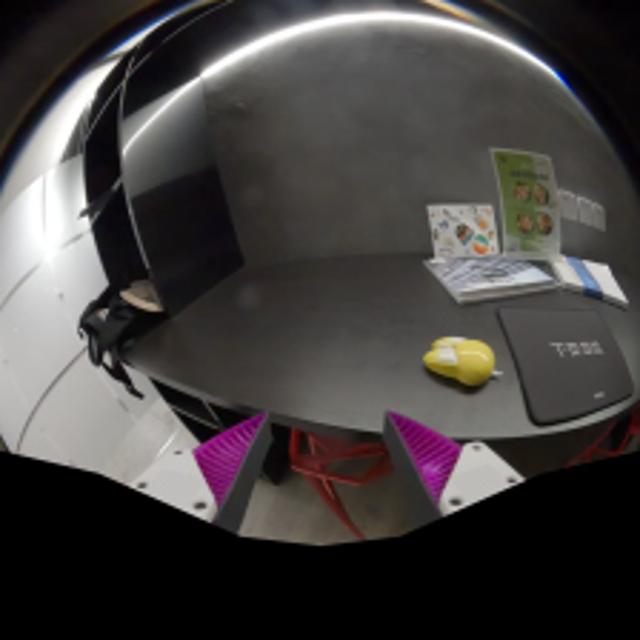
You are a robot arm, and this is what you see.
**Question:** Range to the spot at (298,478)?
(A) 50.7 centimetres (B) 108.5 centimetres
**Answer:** (B)

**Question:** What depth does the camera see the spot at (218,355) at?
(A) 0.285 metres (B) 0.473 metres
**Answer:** (B)

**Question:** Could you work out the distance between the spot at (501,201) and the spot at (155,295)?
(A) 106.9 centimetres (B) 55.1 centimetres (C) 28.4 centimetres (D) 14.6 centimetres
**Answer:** (A)

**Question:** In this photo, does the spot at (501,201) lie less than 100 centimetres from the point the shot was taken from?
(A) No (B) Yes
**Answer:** (B)

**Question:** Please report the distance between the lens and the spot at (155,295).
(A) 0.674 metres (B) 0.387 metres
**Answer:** (A)

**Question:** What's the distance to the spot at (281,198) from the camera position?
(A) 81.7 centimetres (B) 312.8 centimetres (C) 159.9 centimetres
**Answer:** (A)

